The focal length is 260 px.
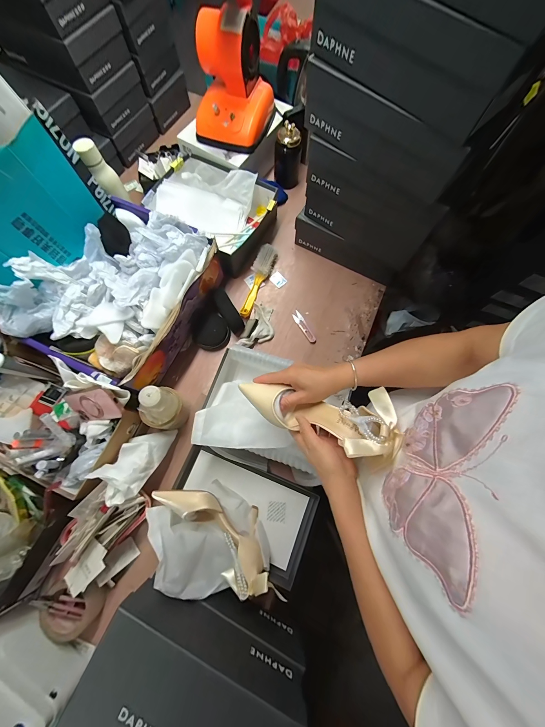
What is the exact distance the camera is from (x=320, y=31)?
0.383 metres

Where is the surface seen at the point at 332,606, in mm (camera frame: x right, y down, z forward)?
(244, 986, 1048)

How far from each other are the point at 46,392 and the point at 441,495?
2.531 ft

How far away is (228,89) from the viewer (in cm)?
66.4

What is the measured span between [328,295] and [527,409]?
0.573m

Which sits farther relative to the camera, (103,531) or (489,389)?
(103,531)

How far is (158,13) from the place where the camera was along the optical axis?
703mm

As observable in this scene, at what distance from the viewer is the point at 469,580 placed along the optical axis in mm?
189

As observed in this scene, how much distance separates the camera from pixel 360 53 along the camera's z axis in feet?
1.209

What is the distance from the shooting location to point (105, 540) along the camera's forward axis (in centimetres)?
50.4

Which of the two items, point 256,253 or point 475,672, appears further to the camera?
point 256,253

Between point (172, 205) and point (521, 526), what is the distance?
91.9 centimetres

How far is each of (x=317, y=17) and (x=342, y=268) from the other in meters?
0.463

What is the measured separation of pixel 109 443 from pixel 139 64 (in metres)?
1.028

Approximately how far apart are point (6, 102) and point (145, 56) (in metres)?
0.566

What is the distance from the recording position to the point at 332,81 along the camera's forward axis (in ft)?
1.365

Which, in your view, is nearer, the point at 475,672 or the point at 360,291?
the point at 475,672

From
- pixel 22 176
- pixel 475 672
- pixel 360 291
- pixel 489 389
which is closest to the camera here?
pixel 475 672

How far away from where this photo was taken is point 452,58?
0.309m

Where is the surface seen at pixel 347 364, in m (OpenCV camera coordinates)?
(0.125, 0.001, 0.434)

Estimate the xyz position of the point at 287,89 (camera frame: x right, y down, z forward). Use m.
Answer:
(0.047, -0.860, 0.814)

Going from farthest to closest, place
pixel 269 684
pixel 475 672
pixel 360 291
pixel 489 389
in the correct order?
pixel 360 291 → pixel 269 684 → pixel 489 389 → pixel 475 672

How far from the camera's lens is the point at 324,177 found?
0.547 m
